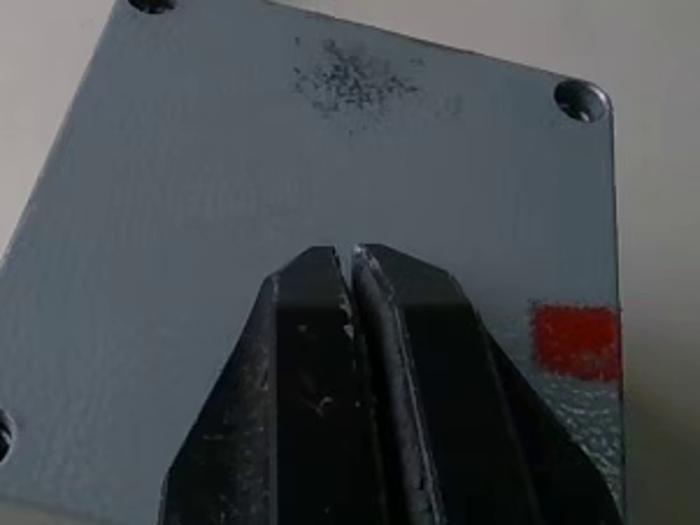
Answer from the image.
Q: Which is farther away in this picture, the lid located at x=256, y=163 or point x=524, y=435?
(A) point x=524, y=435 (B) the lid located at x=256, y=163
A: (B)
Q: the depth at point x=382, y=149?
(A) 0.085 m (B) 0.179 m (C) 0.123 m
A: (C)
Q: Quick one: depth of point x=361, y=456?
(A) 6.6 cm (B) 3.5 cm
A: (A)
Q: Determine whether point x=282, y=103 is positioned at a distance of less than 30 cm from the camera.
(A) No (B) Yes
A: (B)
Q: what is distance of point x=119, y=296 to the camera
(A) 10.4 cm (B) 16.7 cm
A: (A)
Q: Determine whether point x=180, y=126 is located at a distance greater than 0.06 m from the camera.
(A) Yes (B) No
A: (A)
